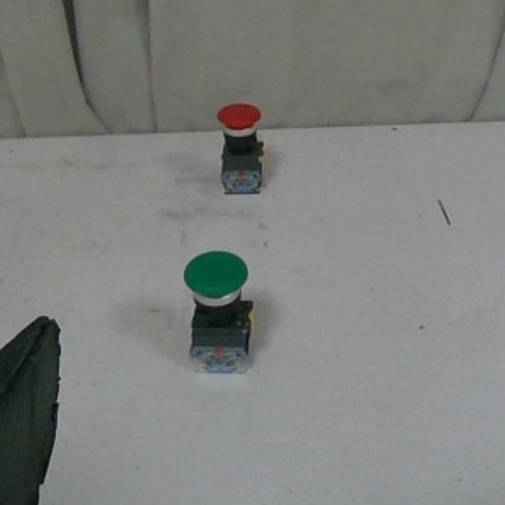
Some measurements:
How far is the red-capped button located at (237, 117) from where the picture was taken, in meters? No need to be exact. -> 0.58 meters
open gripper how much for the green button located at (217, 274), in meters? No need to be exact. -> 0.04 meters
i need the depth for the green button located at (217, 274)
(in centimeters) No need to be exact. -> 40 centimeters
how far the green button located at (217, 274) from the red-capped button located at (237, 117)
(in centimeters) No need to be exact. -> 21 centimeters
